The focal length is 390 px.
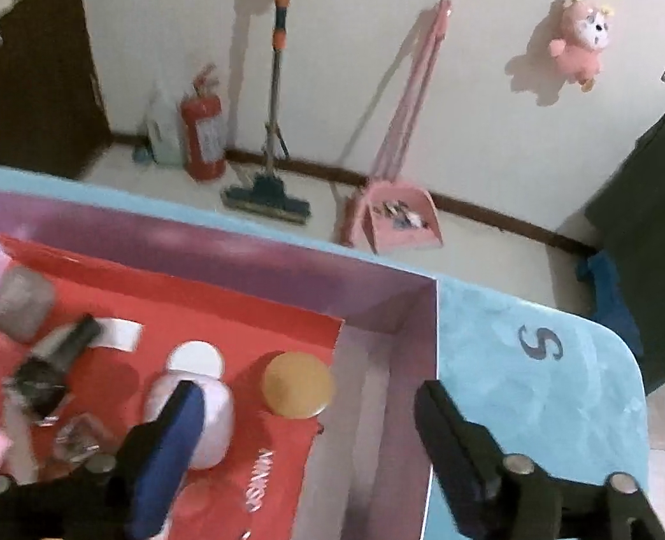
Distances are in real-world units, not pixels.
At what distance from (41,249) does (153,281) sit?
9.1 centimetres

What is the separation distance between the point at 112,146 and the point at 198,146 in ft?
1.589

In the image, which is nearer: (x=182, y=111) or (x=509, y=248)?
(x=182, y=111)

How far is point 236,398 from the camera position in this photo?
8.11 inches

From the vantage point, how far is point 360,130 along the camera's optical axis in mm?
1161

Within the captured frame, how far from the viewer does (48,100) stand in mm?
887

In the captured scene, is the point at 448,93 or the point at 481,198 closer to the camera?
the point at 448,93

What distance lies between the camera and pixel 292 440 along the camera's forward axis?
197mm

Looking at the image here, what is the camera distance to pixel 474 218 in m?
1.350

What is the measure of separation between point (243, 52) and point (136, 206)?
930mm

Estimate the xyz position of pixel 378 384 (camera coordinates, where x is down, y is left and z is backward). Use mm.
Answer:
(69, -28, -227)

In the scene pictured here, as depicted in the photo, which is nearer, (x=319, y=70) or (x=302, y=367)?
(x=302, y=367)

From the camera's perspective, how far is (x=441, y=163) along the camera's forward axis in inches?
47.42

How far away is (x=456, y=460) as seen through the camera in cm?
7.9

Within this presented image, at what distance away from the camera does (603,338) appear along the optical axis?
0.915 ft

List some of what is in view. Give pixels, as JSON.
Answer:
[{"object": "compact", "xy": [205, 421]}]

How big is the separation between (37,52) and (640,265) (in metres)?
1.866

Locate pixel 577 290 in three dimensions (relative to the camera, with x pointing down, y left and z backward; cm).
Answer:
(6.8, -92.9, -126.9)
